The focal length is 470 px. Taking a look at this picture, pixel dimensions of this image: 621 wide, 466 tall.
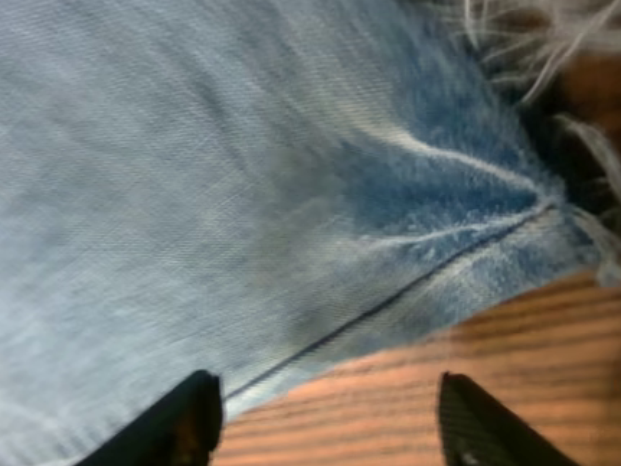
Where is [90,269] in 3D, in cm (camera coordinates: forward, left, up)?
(12.4, 5.7, -0.9)

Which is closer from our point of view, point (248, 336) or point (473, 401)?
point (473, 401)

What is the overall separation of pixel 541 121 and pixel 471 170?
0.013 m

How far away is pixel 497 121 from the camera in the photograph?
71 millimetres

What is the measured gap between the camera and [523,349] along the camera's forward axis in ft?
0.311

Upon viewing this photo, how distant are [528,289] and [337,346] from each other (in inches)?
1.80

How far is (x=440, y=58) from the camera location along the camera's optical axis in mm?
69

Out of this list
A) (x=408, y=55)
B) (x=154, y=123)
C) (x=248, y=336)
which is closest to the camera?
(x=408, y=55)

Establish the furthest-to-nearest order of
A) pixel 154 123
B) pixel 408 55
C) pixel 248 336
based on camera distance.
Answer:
pixel 248 336 > pixel 154 123 > pixel 408 55

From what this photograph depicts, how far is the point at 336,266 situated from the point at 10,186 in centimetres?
8.2

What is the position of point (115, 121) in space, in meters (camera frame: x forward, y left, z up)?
(0.095, 0.039, 0.022)

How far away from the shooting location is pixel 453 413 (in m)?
0.086

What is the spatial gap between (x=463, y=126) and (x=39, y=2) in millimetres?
78

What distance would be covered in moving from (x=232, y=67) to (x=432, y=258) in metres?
0.051

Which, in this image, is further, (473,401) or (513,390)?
(513,390)

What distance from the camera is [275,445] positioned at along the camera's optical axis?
5.71 inches

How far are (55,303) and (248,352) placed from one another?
60mm

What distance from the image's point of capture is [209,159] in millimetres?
92

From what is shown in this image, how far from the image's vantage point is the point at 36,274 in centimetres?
13.2

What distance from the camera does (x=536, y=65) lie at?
2.57 inches

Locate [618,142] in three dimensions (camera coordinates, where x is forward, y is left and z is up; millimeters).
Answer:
(67, -46, 14)

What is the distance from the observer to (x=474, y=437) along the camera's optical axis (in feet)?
0.243

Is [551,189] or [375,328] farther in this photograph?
[375,328]
